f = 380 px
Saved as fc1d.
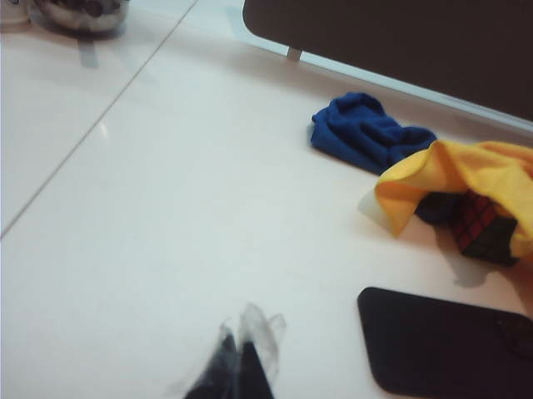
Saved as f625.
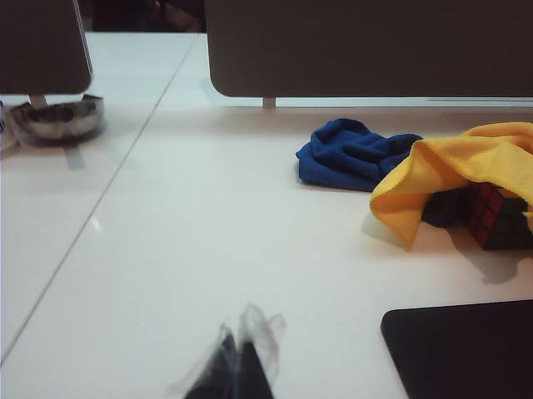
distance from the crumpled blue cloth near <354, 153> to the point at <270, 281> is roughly 207 millimeters
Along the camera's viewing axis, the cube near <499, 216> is 337 millimeters out.
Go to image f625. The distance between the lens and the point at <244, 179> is 461 millimeters.
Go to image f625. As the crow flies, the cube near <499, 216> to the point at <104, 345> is 337 millimeters.
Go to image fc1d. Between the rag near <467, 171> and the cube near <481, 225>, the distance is 55 millimeters.
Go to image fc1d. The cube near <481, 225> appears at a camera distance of 366 millimeters.
